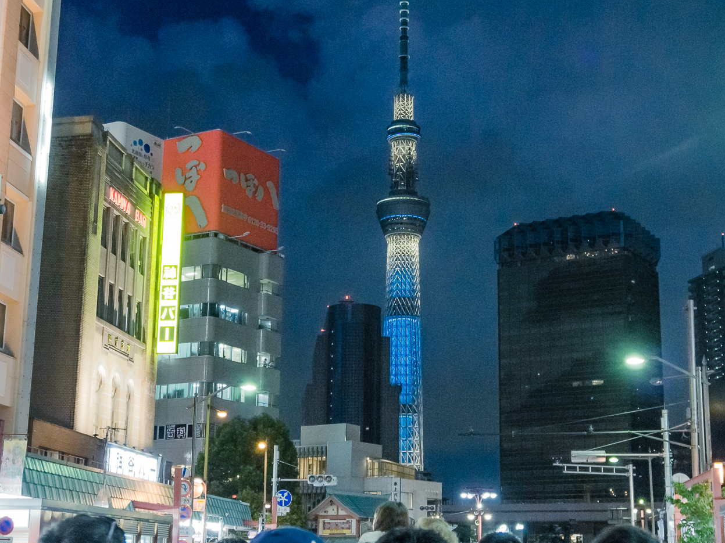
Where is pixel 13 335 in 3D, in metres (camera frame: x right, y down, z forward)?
(-12.91, 2.38, 38.63)

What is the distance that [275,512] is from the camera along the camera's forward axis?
53.2m

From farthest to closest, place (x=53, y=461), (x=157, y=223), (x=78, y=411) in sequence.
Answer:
(x=157, y=223), (x=78, y=411), (x=53, y=461)

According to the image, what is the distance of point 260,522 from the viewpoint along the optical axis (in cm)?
6296

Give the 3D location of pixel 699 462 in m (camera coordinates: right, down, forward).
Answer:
(13.92, 7.90, 42.79)

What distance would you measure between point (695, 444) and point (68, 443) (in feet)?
86.4

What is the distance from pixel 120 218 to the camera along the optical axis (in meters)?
57.1

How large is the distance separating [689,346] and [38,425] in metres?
25.9

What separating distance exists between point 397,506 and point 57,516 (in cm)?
3456

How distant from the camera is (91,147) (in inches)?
2103

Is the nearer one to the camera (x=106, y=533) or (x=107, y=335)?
(x=106, y=533)

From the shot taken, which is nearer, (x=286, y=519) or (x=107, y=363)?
(x=107, y=363)

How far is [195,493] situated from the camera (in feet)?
167

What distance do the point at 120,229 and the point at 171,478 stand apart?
14089 millimetres

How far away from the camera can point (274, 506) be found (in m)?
51.7

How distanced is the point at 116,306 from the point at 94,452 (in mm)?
9614

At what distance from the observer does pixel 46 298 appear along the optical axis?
172 feet

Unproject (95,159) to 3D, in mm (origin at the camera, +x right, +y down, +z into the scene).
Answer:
(-13754, -5745, 53485)

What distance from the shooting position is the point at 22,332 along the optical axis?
38.7m

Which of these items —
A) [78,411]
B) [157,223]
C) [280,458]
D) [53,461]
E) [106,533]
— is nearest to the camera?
[106,533]

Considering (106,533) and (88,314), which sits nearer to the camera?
(106,533)

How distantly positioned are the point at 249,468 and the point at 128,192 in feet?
78.5

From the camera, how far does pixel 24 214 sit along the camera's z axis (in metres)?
38.9
